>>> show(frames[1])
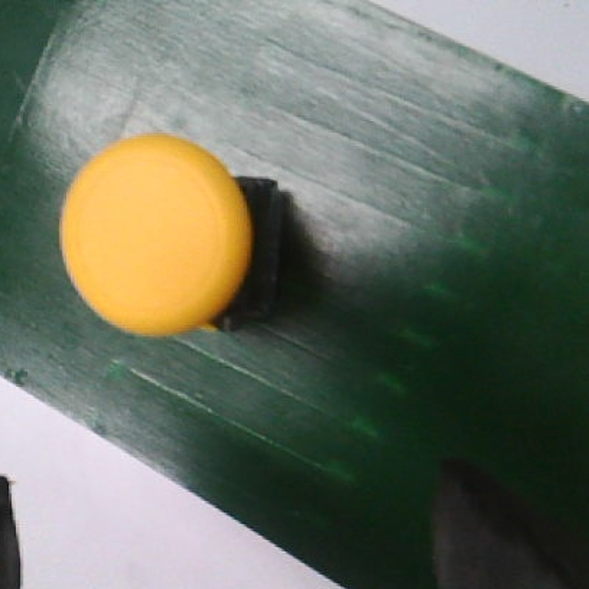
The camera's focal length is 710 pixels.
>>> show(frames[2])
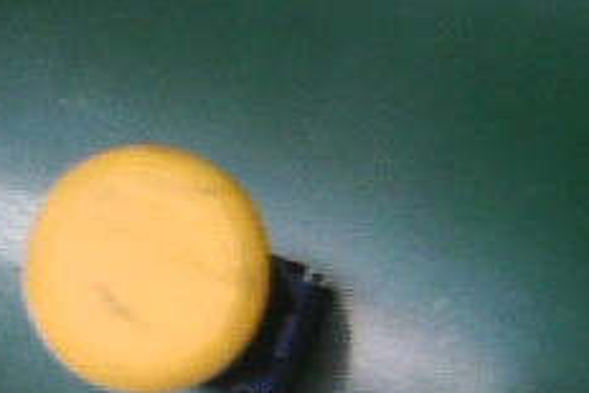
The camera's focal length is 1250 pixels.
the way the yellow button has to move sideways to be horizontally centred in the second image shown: right.
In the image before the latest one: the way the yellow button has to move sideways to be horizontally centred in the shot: right.
